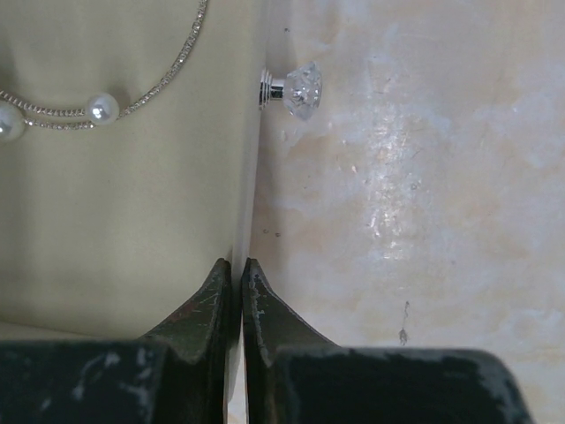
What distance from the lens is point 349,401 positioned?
0.031 metres

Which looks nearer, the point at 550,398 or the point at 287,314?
the point at 287,314

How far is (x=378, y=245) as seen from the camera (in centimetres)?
16.8

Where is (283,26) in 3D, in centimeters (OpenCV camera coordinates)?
(0.0, -7.0, 14.4)

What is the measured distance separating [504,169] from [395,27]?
0.229ft

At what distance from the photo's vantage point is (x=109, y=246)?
0.535ft

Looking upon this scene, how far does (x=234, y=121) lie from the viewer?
0.148m

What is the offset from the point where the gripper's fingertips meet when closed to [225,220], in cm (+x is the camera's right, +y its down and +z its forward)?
(-0.7, -1.8, 1.0)

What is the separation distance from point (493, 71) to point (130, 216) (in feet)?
0.504

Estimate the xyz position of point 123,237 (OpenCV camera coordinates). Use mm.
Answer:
(-70, 11, 162)

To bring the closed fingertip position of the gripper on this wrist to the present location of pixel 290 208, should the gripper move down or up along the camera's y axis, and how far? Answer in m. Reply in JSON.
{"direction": "up", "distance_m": 0.023}

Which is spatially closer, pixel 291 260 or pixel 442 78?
pixel 442 78

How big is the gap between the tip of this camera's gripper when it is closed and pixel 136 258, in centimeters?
5.0

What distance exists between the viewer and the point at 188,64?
0.143 metres

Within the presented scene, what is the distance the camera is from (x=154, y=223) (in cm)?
15.9

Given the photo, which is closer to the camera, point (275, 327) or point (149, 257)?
point (275, 327)

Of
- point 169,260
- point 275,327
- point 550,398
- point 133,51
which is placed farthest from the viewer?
point 550,398

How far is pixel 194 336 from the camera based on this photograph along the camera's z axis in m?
0.075

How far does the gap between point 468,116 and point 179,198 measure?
11.8 cm

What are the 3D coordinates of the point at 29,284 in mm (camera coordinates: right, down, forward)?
(-120, 34, 169)

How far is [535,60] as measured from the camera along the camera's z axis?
0.480 feet

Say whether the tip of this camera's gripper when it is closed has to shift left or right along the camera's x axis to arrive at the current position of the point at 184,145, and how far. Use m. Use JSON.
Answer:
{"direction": "left", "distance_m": 0.023}

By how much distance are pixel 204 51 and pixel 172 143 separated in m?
0.037

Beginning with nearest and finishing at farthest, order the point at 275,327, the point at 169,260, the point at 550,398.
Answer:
the point at 275,327
the point at 169,260
the point at 550,398

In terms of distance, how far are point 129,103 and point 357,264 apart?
0.117 m

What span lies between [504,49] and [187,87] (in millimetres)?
118

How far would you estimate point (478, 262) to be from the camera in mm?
169
